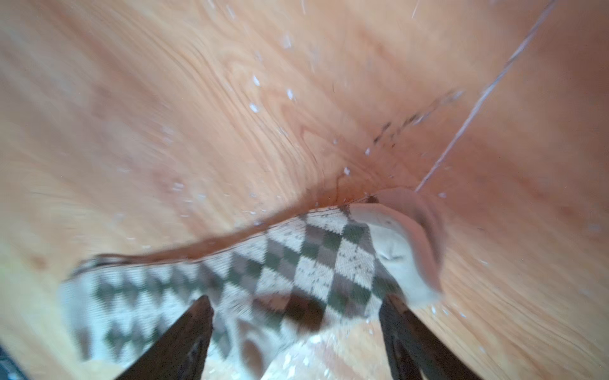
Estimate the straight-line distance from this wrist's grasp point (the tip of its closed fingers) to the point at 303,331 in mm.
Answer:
79

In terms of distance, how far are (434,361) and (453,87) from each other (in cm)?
13.7

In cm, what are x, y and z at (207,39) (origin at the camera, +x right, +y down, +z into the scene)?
(-6.7, -10.1, 15.8)

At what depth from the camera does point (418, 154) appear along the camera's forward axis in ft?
0.454

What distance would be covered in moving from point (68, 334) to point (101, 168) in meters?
0.171

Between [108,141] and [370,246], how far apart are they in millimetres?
228

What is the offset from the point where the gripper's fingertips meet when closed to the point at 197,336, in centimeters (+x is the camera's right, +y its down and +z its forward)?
(-3.6, 0.3, -1.5)

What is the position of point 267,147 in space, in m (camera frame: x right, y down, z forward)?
(-0.022, -0.026, 0.157)

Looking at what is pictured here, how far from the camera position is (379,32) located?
0.136 metres

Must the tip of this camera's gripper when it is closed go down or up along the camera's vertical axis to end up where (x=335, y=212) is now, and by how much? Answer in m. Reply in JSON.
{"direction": "up", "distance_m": 0.033}

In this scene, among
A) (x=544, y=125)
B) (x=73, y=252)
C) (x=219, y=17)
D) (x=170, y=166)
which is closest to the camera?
(x=544, y=125)

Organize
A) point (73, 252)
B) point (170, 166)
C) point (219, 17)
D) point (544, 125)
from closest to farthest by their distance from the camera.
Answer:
1. point (544, 125)
2. point (219, 17)
3. point (170, 166)
4. point (73, 252)

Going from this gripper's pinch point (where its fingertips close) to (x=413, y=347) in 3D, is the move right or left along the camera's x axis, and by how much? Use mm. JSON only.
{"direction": "right", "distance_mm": 39}

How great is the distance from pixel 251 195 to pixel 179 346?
0.104 metres

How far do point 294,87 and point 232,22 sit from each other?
6.4cm

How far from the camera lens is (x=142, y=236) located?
0.187 m

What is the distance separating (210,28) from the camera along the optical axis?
15.7cm

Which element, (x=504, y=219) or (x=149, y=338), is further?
(x=149, y=338)

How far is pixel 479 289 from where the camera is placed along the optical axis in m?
0.139

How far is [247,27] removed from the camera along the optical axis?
15.1cm

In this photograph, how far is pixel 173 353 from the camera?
0.213 feet

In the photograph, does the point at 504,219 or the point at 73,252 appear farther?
the point at 73,252

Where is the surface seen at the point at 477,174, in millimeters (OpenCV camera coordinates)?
(112, -5, 133)

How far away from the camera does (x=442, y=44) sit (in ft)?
0.426

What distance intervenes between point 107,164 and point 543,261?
0.328 m

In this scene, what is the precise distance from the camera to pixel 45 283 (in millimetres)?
216

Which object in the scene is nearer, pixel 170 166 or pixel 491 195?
pixel 491 195
